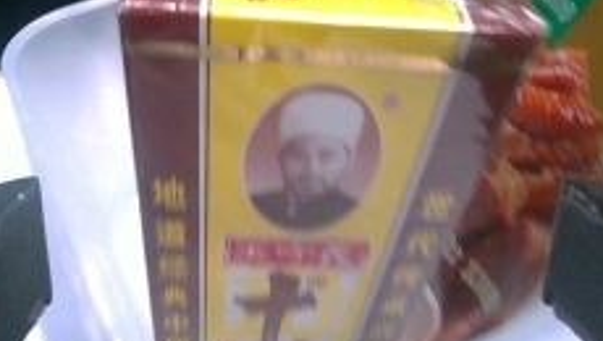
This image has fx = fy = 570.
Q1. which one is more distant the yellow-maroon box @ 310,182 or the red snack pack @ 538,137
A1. The red snack pack.

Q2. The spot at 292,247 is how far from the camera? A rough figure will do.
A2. 12 centimeters.

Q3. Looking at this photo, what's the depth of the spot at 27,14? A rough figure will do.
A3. 104 centimeters.

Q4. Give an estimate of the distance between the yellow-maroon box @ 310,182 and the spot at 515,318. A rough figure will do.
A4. 8 centimeters.

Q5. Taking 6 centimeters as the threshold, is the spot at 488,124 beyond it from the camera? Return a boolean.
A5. True

